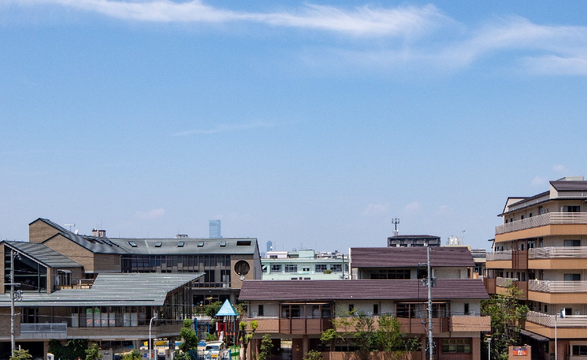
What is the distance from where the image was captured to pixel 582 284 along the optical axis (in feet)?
210

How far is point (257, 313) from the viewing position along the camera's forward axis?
6661cm

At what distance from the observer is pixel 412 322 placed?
6440 cm

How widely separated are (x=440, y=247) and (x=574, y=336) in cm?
1662

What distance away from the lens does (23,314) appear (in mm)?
71608

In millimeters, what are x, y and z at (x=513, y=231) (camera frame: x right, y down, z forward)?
(23753, 5587, 77657)

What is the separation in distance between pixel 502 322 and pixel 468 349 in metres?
6.92

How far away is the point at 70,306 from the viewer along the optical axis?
70583mm

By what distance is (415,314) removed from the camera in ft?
214

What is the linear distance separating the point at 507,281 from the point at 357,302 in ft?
68.4

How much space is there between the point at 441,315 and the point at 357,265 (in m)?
10.5

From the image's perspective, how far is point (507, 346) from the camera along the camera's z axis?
70.3m

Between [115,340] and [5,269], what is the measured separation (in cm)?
1377

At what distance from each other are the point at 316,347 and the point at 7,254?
32218 mm

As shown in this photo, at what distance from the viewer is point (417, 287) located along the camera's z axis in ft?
218

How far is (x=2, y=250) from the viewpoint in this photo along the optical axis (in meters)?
74.1

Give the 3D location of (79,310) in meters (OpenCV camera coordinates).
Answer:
(-20.15, 12.28, 71.25)

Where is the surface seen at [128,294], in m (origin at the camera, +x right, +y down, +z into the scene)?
(-15.75, 10.92, 71.85)
